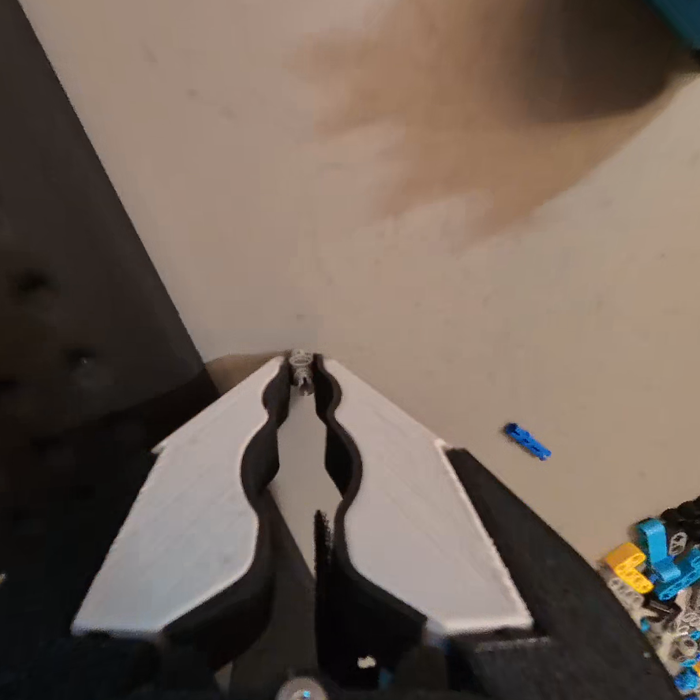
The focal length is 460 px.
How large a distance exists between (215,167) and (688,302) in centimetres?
16.8

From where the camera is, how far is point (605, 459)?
0.205 metres

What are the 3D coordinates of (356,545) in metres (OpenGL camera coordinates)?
(0.001, -0.032, -0.072)

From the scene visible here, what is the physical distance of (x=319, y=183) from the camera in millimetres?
140

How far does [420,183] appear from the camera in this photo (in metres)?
0.146

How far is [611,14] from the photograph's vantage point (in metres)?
0.140

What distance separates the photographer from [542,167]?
0.152 m

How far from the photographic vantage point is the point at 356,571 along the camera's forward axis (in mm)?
67

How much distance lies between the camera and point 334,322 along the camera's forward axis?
6.17 inches

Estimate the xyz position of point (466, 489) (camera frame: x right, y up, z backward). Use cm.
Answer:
(2.1, -2.6, -8.5)

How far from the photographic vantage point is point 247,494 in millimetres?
82

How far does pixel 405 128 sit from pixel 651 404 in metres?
0.146

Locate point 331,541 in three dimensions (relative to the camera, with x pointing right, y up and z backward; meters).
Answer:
(-0.009, -0.084, -0.192)

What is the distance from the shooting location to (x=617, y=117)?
15.1cm
